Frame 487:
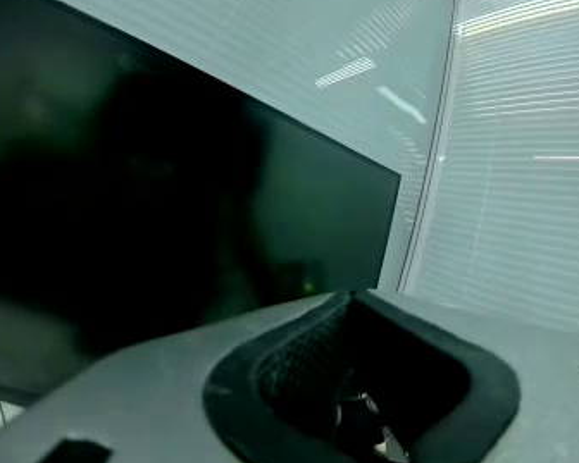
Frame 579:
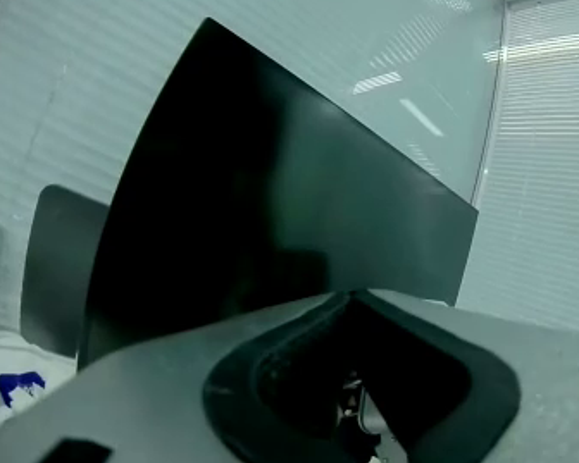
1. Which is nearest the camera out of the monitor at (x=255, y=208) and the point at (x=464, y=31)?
The monitor at (x=255, y=208).
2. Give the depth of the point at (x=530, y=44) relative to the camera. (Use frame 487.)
410 mm.
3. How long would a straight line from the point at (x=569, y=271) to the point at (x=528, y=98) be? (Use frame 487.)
456 mm.
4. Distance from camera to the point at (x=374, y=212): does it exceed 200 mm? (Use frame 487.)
Yes.
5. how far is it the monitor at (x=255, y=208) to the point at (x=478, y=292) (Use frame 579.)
871 mm.
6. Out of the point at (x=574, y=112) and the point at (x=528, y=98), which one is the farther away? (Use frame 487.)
The point at (x=528, y=98).
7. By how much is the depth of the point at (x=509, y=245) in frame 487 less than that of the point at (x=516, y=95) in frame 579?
187 mm.
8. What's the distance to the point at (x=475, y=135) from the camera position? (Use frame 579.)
732 mm.
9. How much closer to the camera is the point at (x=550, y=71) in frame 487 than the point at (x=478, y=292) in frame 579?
386 mm.
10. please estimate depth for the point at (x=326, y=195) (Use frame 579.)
283 mm.
